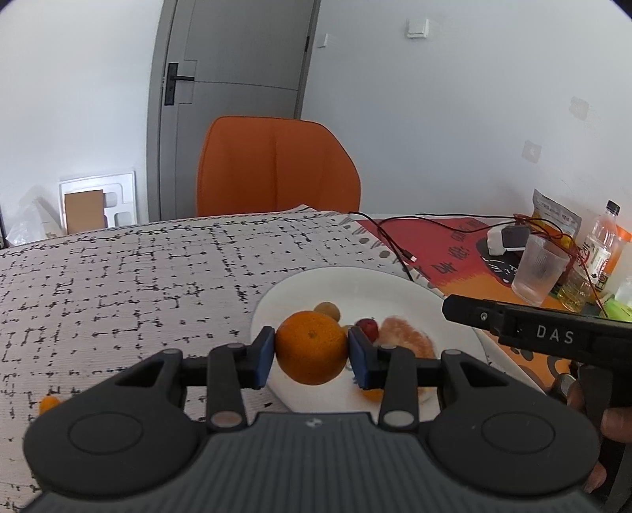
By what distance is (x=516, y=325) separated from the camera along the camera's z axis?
13.0 centimetres

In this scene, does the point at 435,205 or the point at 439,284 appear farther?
the point at 435,205

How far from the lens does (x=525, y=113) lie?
0.579 m

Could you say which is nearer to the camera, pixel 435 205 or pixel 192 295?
pixel 192 295

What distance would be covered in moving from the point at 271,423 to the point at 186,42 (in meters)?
1.705

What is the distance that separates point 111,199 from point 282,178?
3.798 ft

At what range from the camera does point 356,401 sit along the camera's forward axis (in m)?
0.212

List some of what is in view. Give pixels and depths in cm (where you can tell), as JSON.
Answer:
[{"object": "bottle", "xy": [600, 245]}, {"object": "small orange fruit", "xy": [49, 403]}, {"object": "ribbed glass", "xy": [539, 272]}, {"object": "orange chair", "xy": [276, 165], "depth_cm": 77.0}, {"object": "snack bag", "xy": [555, 215], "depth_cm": 50.5}, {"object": "white plate", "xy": [355, 284], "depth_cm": 31.0}]

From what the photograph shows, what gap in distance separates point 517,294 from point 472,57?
775 millimetres

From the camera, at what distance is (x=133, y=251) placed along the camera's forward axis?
344 millimetres

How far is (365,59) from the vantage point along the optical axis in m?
1.083

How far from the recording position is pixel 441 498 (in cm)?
3.5

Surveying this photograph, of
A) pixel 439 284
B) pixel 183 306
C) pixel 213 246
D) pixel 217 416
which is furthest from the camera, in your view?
pixel 439 284

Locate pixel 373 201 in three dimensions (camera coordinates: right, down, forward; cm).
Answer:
(25.7, -26.9, 122.6)

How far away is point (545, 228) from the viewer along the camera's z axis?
51.8cm

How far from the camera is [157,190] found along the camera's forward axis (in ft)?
4.739

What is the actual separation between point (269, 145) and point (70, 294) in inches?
24.79

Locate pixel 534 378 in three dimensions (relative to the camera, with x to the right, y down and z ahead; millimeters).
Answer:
(262, 137, 255)
